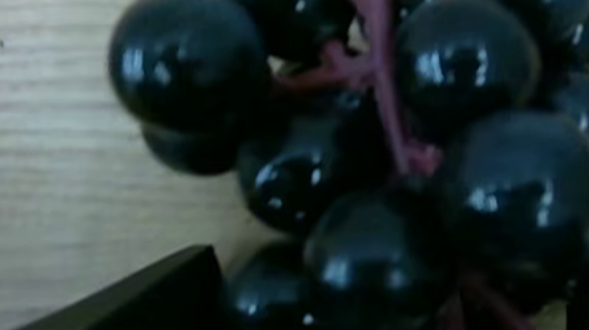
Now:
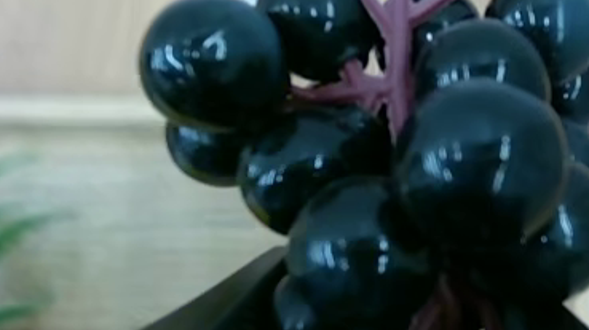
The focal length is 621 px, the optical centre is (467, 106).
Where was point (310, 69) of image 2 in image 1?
on the gripper
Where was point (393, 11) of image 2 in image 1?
moved
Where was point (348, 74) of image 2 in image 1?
moved
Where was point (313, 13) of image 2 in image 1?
moved
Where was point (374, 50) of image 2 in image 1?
moved
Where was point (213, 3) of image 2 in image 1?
on the gripper
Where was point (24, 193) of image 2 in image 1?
out of view
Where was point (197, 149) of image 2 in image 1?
on the gripper
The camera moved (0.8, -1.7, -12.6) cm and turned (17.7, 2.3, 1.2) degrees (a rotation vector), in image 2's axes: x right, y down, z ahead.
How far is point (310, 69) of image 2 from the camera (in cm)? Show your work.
Same point in image 1: it moves with the camera, so can't triangulate
Depth by eye: about 10.6 cm
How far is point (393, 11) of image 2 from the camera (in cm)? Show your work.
Same point in image 1: it moved, so can't triangulate
Depth by eye: about 10.5 cm
